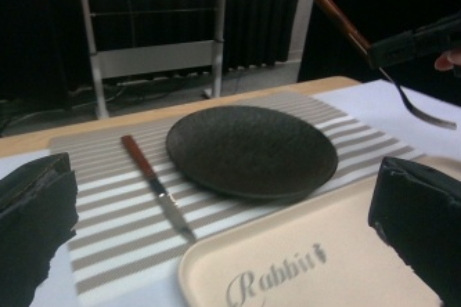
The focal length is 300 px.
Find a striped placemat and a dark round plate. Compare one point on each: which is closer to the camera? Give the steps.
Striped placemat: at (128, 248), depth ≈ 26.6 cm
Dark round plate: at (248, 151), depth ≈ 38.6 cm
Depths: 26.6 < 38.6
Closer to the camera: striped placemat
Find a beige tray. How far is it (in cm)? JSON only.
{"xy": [302, 266], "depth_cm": 24.9}
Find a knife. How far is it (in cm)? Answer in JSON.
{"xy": [168, 203], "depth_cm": 30.9}
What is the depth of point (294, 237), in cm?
27.5
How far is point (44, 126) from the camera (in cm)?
173.6
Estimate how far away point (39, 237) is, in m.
0.073
